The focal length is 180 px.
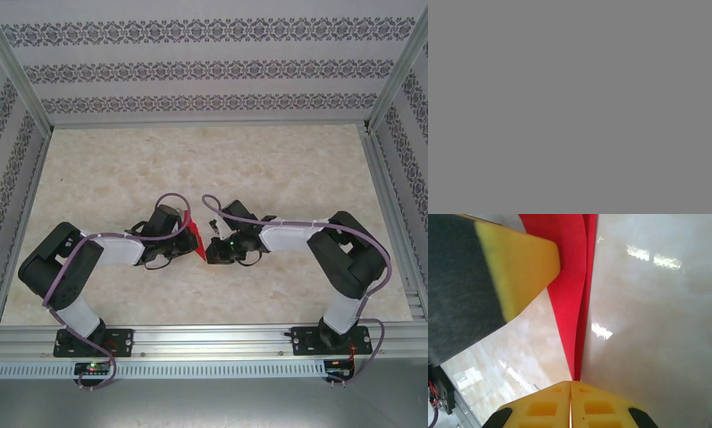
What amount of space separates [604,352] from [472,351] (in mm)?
160

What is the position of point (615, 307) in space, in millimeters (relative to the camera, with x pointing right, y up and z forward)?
(20, 6, 76)

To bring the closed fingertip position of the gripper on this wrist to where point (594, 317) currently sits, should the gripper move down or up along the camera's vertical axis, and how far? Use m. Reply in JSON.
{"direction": "up", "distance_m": 0.038}

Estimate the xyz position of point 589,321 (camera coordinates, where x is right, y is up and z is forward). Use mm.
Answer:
(10, 1, 85)

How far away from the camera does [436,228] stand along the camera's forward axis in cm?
4.4

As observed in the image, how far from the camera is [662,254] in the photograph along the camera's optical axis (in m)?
0.061

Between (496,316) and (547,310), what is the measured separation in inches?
1.70

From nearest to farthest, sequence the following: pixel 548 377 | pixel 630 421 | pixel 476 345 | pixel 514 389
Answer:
pixel 630 421 → pixel 548 377 → pixel 514 389 → pixel 476 345

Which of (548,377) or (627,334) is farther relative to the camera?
(548,377)

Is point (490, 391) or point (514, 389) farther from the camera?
point (490, 391)

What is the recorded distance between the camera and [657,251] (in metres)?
0.061

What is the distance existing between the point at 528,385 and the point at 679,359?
0.103 m

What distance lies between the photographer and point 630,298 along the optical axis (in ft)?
0.233

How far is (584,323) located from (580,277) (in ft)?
0.072

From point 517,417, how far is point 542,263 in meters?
0.058

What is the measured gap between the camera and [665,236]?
59 millimetres

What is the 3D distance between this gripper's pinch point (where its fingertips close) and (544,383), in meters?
0.033

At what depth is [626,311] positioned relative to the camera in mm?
73

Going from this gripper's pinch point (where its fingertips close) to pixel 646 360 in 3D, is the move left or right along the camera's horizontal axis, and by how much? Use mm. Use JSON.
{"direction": "right", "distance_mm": 31}

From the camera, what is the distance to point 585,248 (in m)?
0.077

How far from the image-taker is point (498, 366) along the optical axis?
0.156 m

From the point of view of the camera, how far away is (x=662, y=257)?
0.200ft

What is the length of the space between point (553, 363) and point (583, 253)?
0.066 meters

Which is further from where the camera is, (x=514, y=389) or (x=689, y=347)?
(x=514, y=389)

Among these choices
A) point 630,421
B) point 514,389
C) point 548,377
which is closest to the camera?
point 630,421

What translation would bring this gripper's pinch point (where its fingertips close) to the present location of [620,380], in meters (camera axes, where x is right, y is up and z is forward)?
(0.023, 0.008, -0.011)

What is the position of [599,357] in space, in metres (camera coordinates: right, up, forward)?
(0.015, -0.017, 0.086)
